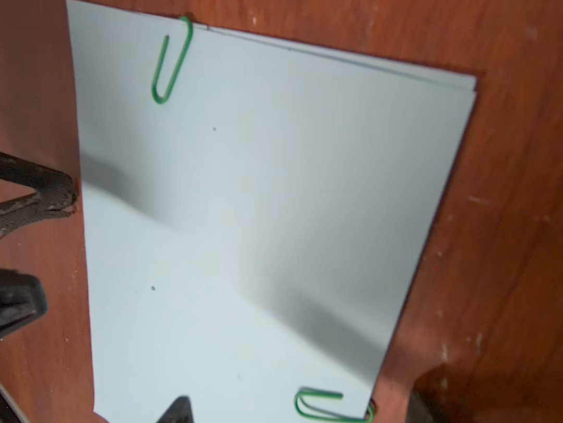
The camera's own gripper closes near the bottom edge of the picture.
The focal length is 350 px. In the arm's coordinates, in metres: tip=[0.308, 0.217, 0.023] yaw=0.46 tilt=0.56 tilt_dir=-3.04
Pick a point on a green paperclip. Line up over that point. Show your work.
Green paperclip: pixel (329, 416)
Going straight down, the gripper lands at: (331, 381)
Error right in the image ≈ 0.000 m
Error up in the image ≈ -0.013 m
Image right, in the arm's axes = (cos(yaw), sin(yaw)) = (cos(0.46), sin(0.46)) = (0.896, 0.444)
Image up, in the arm's axes = (-sin(yaw), cos(yaw)) = (-0.444, 0.896)
Move = error right × image right + error up × image up = 0.000 × (0.896, 0.444) + (-0.013) × (-0.444, 0.896) = (0.006, -0.012) m
Goal = tip + move = (0.308, 0.217) + (0.006, -0.012) = (0.314, 0.205) m
Length of the move = √(0.006² + (-0.012)²) = 0.013 m
Already lined up (within 0.02 m)? 0.013 < 0.02, so yes
